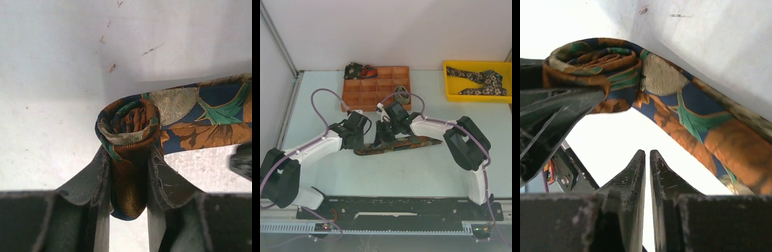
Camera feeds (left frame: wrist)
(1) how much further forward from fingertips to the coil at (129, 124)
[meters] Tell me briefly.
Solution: 0.006 m from the fingertips.
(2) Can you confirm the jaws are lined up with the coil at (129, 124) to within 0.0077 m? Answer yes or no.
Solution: No
